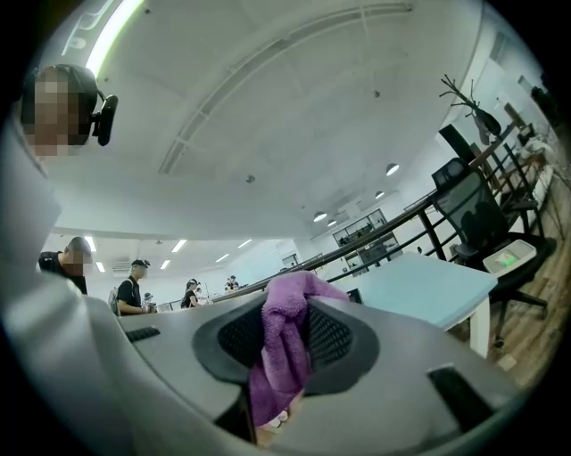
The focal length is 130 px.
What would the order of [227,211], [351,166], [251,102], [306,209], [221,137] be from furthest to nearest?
[306,209] > [351,166] > [227,211] > [221,137] > [251,102]

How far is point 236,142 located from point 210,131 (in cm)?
58.7

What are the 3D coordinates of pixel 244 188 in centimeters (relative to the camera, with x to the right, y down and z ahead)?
(-121.4, -101.9, 369.4)

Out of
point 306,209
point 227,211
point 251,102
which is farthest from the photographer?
point 306,209

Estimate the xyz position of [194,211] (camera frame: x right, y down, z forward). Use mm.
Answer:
(-1828, -245, 2358)

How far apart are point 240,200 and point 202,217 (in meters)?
1.21

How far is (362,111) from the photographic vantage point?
254.3 centimetres

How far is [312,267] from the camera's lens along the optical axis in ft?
4.17

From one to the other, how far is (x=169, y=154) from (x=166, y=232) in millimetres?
1383

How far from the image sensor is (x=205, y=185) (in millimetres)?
2763

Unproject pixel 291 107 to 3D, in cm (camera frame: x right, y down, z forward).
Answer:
(9.7, -234.3, 220.1)

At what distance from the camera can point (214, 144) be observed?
226.3 centimetres

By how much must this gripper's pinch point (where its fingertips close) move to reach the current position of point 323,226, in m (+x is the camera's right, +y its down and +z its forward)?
(1.969, 0.096, 6.898)

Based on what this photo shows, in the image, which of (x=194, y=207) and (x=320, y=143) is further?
(x=320, y=143)

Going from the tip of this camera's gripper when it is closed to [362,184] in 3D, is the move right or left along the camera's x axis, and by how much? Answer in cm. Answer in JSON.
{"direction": "right", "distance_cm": 357.5}

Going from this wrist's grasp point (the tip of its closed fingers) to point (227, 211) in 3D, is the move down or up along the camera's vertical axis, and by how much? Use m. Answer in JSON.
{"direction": "up", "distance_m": 0.350}

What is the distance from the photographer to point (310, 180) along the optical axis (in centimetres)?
444.4

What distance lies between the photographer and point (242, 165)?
299.8 cm

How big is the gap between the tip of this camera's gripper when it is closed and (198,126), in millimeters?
2656

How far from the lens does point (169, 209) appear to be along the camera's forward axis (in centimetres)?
193.5

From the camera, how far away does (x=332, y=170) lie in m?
4.35

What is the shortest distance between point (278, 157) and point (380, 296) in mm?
3448

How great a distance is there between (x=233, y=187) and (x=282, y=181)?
147.8 centimetres

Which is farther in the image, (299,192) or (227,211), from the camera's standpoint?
(299,192)

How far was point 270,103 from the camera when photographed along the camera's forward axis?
201.7cm

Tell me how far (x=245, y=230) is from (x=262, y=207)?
104.1 centimetres

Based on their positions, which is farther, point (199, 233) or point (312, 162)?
point (312, 162)
